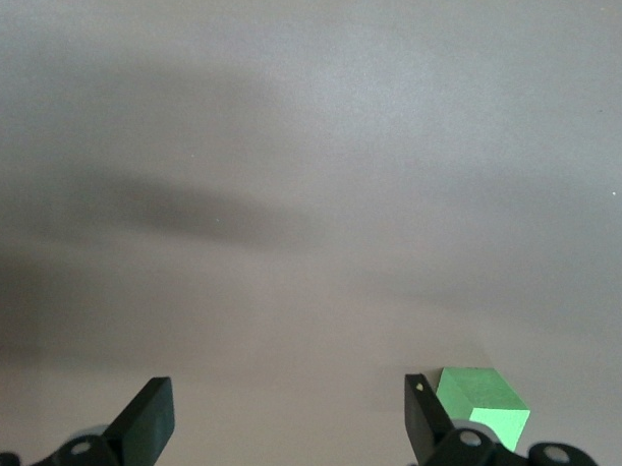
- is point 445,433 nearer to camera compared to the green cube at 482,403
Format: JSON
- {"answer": true}
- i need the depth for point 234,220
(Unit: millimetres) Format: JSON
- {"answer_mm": 326}
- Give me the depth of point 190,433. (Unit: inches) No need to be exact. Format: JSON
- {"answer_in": 16}
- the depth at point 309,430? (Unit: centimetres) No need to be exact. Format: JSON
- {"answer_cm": 41}
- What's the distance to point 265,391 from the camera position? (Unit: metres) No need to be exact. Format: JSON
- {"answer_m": 0.39}
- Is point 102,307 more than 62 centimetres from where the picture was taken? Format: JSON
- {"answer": false}
